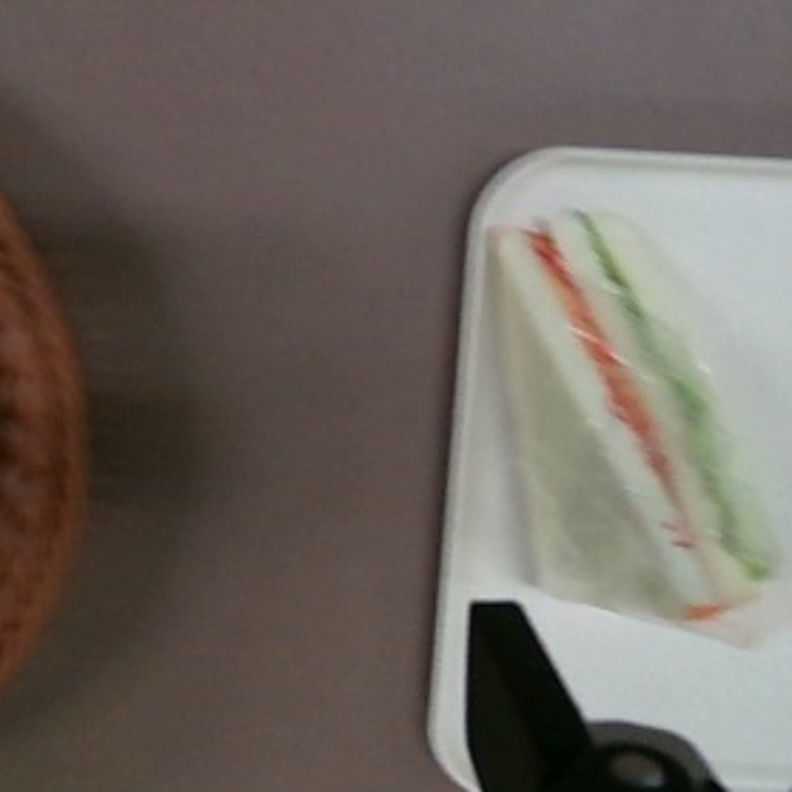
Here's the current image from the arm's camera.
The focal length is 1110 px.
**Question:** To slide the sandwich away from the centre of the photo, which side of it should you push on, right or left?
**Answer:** Left

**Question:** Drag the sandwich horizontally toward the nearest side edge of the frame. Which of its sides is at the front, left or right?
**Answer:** Right

